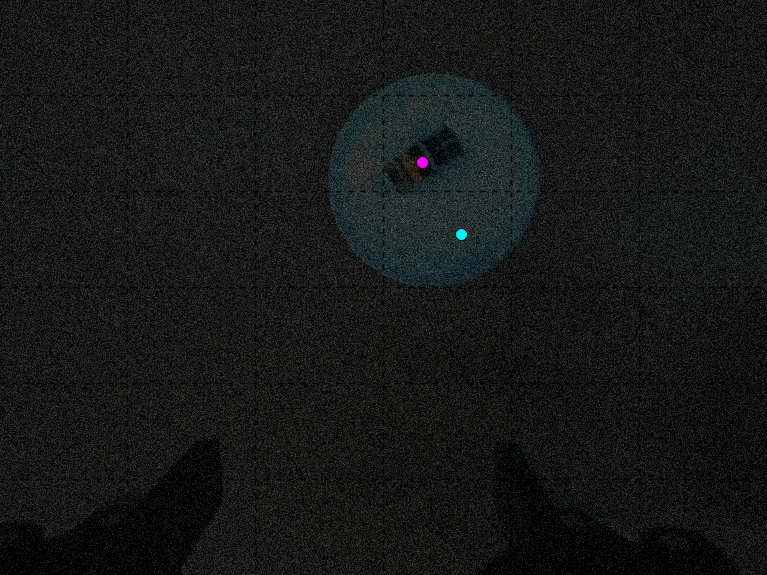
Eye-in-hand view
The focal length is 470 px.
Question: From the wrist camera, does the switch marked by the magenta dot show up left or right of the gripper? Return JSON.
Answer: {"value": "right"}

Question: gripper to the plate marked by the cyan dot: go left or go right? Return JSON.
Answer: {"value": "right"}

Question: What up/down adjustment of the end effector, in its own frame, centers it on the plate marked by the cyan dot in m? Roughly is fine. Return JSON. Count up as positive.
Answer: {"up_m": 0.09}

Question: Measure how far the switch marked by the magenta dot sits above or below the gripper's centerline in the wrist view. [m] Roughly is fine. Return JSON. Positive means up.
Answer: {"up_m": 0.15}

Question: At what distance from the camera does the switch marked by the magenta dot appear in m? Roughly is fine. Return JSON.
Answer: {"value_m": 0.40}

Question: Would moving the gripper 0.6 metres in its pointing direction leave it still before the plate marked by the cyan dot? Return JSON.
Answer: {"value": false}

